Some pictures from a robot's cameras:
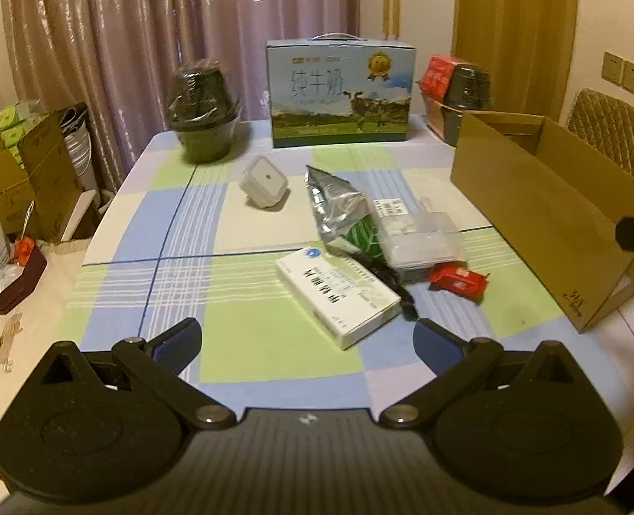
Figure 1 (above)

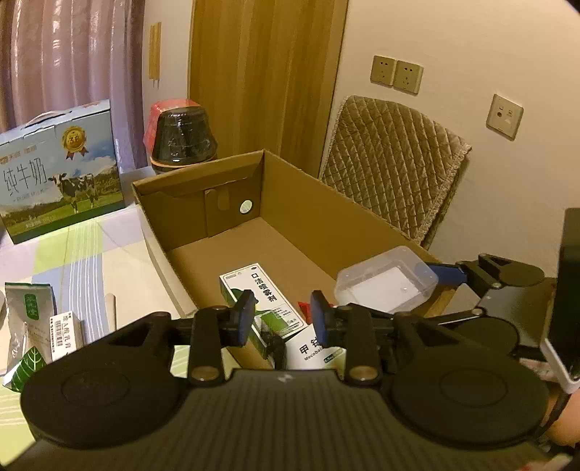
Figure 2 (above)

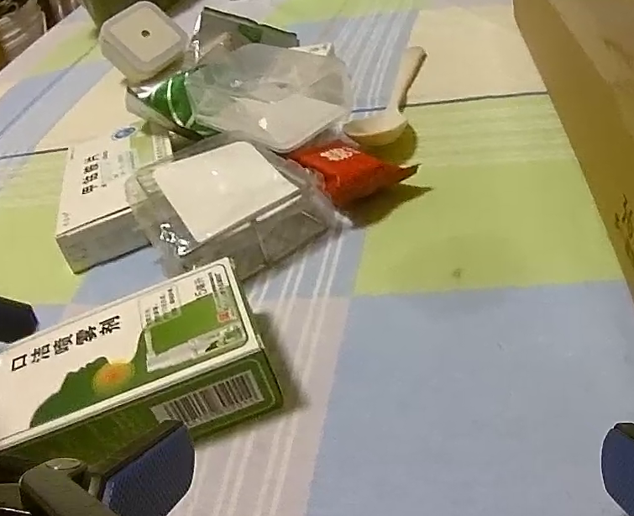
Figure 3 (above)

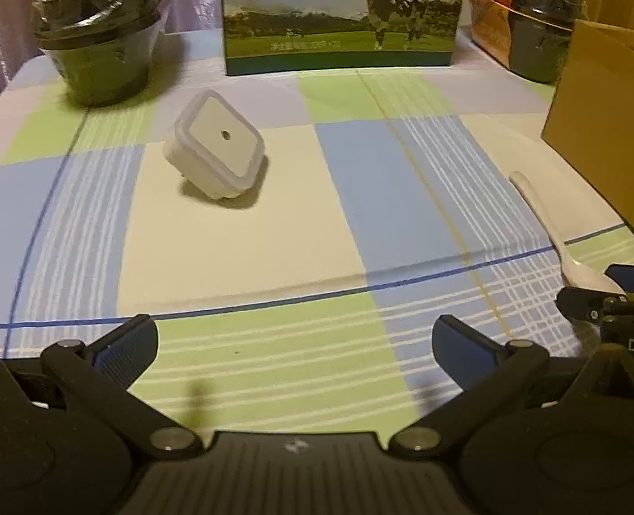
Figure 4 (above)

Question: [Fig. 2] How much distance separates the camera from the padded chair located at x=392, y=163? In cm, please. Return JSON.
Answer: {"estimate_cm": 69.1}

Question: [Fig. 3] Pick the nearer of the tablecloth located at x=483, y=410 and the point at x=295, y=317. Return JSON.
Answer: {"estimate": "tablecloth located at x=483, y=410"}

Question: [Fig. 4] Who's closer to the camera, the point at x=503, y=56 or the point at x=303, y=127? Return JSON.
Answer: {"estimate": "point at x=303, y=127"}

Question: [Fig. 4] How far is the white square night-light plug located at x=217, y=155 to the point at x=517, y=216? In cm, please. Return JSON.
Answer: {"estimate_cm": 21.9}

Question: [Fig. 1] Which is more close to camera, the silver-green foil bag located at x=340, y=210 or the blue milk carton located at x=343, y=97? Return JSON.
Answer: {"estimate": "silver-green foil bag"}

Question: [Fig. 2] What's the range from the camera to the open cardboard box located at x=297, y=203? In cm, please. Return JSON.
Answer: {"estimate_cm": 39.3}

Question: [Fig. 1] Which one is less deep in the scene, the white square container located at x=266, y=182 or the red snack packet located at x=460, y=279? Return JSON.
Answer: {"estimate": "red snack packet"}

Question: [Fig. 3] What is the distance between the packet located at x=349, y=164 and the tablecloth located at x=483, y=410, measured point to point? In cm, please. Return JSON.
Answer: {"estimate_cm": 14.2}

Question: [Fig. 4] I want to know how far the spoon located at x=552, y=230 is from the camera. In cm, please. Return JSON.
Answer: {"estimate_cm": 27.7}

